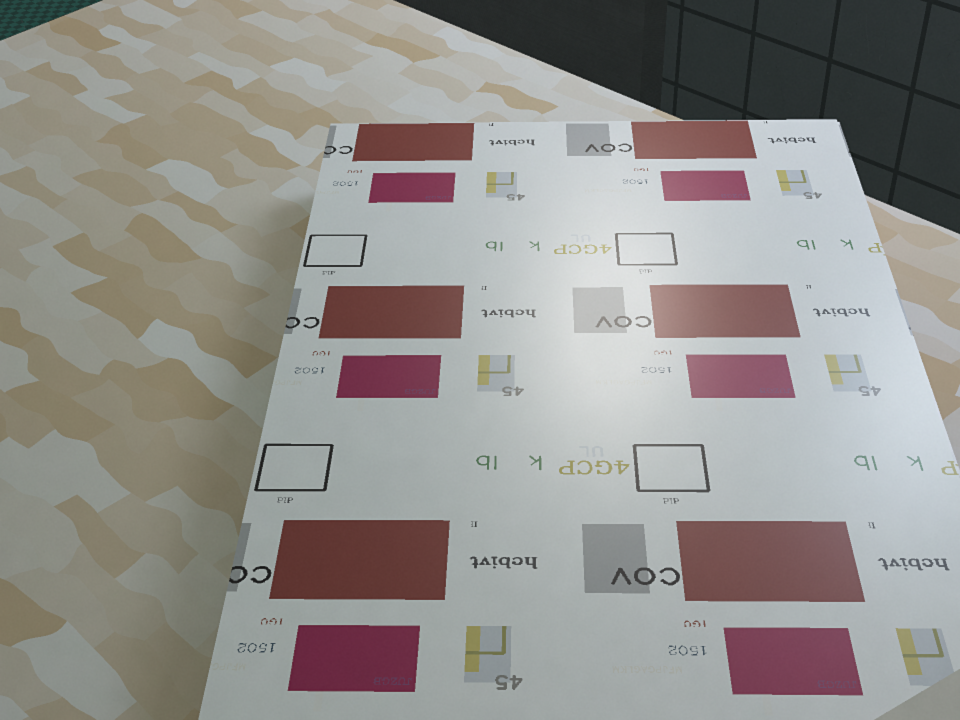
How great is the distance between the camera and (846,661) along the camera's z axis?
10.28 inches

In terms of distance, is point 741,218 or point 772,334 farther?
point 741,218

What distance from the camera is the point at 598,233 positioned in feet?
1.228

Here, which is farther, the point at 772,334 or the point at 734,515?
the point at 772,334

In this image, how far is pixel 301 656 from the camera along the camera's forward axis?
10.45 inches

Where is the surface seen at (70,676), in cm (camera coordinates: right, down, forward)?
(-8.7, 6.8, 29.0)

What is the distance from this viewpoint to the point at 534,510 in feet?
0.965

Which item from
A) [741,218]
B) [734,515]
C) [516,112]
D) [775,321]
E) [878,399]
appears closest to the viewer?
[734,515]

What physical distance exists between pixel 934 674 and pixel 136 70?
14.28 inches

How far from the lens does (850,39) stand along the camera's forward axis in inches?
30.84

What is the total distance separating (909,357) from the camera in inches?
13.00

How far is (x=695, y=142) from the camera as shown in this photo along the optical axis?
0.410m

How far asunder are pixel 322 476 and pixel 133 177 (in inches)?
7.13

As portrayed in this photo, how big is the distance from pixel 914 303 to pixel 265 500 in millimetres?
194

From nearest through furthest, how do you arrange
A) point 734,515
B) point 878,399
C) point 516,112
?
point 734,515 → point 878,399 → point 516,112

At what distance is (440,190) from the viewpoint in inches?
15.47

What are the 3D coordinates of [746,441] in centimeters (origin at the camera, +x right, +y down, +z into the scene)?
(6.1, 1.9, 30.9)

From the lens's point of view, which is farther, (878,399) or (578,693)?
(878,399)

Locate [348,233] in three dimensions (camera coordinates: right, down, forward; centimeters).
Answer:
(-3.7, -3.5, 37.7)

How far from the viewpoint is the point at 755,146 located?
16.03 inches

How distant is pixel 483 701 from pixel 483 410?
0.082 metres

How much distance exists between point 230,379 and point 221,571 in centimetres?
6.8

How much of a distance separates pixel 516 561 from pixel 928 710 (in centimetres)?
15.2
